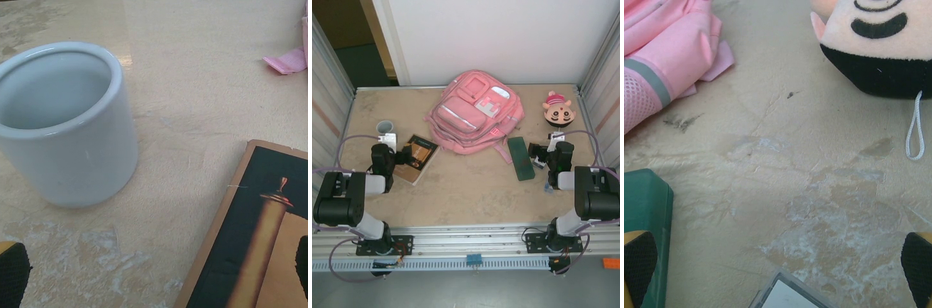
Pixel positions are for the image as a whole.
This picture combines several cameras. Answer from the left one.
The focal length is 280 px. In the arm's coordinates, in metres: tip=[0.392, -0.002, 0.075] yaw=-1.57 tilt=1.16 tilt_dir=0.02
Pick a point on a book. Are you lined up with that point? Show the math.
Book: at (287, 242)
Where the gripper would land if lowered straight down: (170, 297)
Offset right in the image ≈ 0.061 m
Offset up in the image ≈ 0.022 m
Image right, in the arm's axes = (cos(yaw), sin(yaw)) = (cos(-1.57), sin(-1.57)) = (0.001, -1.000)
Image up, in the arm's axes = (-sin(yaw), cos(yaw)) = (1.000, 0.001)
Move = offset right * image right + offset up * image up = 0.061 * (0.001, -1.000) + 0.022 * (1.000, 0.001) = (0.022, -0.061) m
New position = tip + move = (0.392, -0.002) + (0.022, -0.061) = (0.414, -0.063) m
Distance to move = sqrt(0.022^2 + (-0.061)^2) = 0.065 m
Lined up (within 0.02 m)? 0.065 >= 0.02, so no
